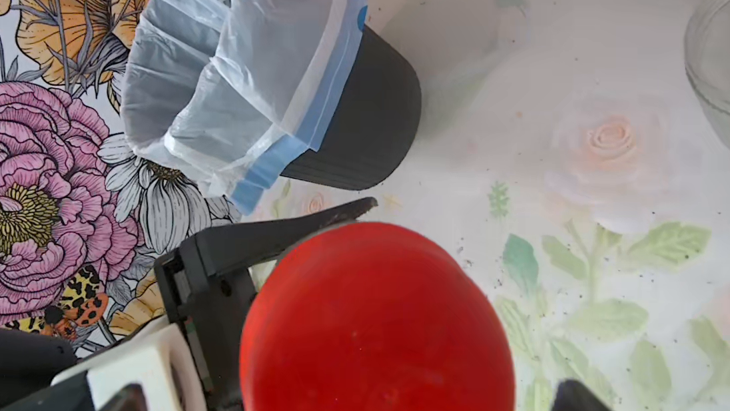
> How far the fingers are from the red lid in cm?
1.0 cm
